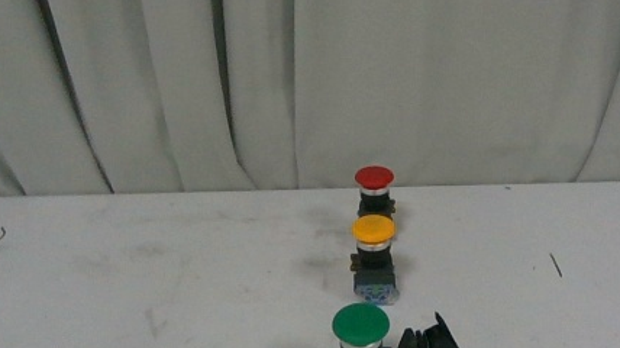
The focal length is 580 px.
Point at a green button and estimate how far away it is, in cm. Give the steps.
Position in the image: (359, 325)
Edge pixels: (332, 324), (388, 324)
Apparent size = 388 - 332 = 56 px
True size ~ 3.7 cm
Depth = focal length * true size / apparent size = 580 * 3.7 / 56 = 38.3 cm
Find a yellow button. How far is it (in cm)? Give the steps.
Position in the image: (373, 228)
Edge pixels: (352, 229), (394, 229)
Apparent size = 394 - 352 = 42 px
True size ~ 3.5 cm
Depth = focal length * true size / apparent size = 580 * 3.5 / 42 = 48.3 cm
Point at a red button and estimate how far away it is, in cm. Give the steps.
Position in the image: (373, 177)
Edge pixels: (355, 177), (393, 177)
Apparent size = 393 - 355 = 38 px
True size ~ 3.6 cm
Depth = focal length * true size / apparent size = 580 * 3.6 / 38 = 54.9 cm
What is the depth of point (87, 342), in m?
0.48
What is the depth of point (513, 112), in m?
0.62
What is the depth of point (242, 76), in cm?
59.5
